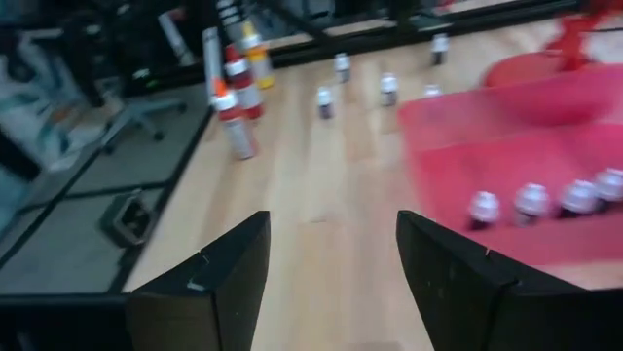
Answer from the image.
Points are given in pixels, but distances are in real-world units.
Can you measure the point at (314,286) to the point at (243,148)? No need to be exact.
About 232 mm

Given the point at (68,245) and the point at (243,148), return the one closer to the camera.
The point at (243,148)

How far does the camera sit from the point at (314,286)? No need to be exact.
About 286 mm

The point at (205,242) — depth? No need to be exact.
About 353 mm

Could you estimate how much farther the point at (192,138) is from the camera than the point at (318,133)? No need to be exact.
About 1367 mm

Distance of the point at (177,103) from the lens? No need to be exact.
About 2185 mm

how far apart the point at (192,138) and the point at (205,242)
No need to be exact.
About 1607 mm

